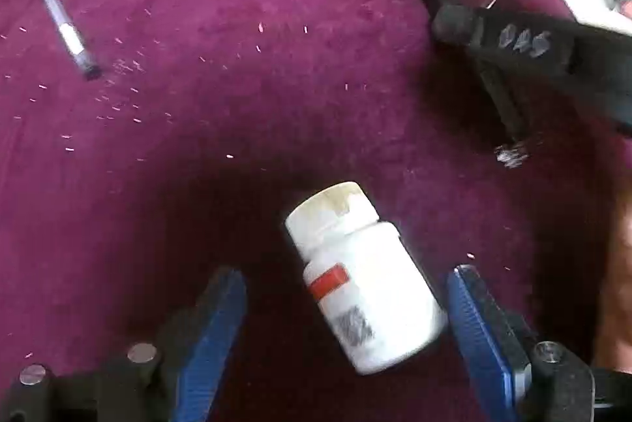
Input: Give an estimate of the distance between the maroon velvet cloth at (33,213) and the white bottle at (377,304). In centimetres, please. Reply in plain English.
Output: The Euclidean distance from the maroon velvet cloth at (33,213) to the white bottle at (377,304) measures 14.6 cm.
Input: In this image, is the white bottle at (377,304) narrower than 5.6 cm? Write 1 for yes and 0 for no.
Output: 1
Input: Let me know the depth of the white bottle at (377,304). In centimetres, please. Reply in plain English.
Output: Along the camera's viewing axis, the white bottle at (377,304) is 11.4 cm out.
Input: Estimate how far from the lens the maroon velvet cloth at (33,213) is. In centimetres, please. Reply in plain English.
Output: The estimated depth of the maroon velvet cloth at (33,213) from the camera is 13.4 cm.
